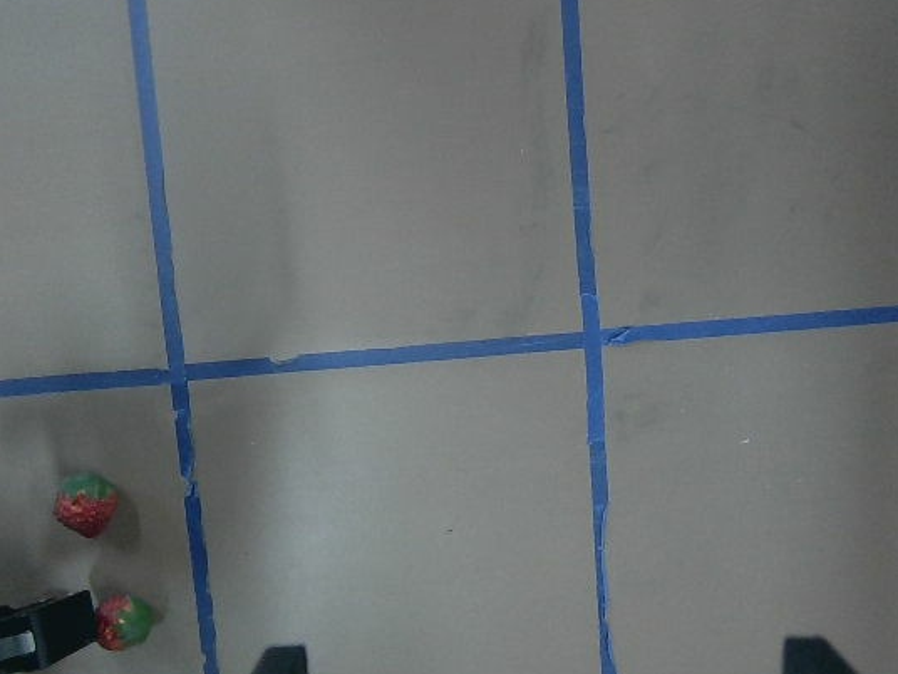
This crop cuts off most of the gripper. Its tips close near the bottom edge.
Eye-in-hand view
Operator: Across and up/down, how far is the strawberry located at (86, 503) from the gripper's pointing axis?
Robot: Left 9.2 in, down 1.5 in.
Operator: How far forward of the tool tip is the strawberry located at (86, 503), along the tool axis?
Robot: About 10.4 in.
